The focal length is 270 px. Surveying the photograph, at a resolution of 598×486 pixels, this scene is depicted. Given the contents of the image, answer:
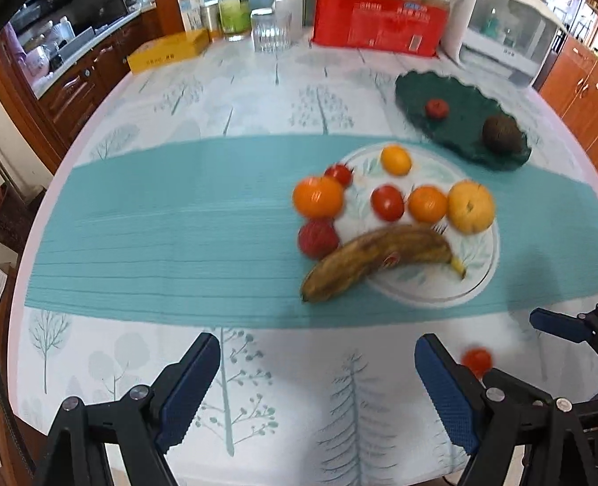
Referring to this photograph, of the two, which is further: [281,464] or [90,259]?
[90,259]

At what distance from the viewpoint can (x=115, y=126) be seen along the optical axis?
358mm

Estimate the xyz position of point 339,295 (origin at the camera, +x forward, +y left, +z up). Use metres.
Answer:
(0.222, -0.034, -0.043)

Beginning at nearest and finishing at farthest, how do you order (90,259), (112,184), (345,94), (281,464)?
(281,464)
(90,259)
(112,184)
(345,94)

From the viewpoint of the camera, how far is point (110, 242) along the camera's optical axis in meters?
0.251

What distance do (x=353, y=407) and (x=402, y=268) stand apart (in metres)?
0.128

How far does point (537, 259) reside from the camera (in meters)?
0.235

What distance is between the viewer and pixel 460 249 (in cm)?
24.2

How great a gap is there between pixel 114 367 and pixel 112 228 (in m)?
0.155

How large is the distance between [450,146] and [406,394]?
312 mm

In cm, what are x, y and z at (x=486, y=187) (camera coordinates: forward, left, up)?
(28.4, -23.8, 7.6)

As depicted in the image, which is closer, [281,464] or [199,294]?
[281,464]

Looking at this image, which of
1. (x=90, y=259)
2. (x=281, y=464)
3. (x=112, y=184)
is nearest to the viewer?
(x=281, y=464)

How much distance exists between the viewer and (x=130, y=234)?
25.5 centimetres

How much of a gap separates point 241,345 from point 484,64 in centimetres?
75.9

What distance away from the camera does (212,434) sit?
0.549 feet

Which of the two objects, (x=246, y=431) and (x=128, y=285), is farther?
(x=128, y=285)

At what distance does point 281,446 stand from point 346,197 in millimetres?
234

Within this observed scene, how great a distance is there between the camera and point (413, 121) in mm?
339

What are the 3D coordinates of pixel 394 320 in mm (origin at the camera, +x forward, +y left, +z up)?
(211, -80, -64)

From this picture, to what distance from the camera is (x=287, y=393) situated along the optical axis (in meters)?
0.185

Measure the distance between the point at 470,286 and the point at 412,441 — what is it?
153 mm

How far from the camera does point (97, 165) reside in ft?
1.030
